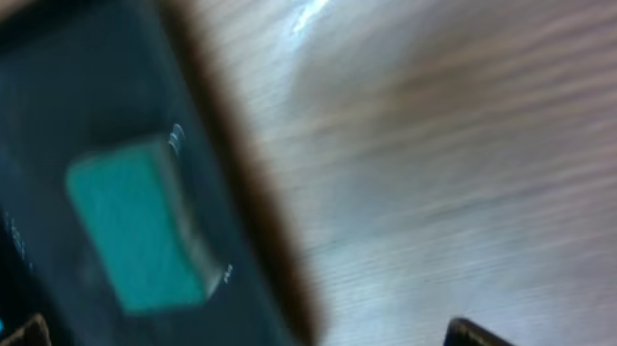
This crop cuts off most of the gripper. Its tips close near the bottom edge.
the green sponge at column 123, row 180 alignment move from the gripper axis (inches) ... 2.5 left, 1.1 down
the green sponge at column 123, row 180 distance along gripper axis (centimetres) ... 14.0
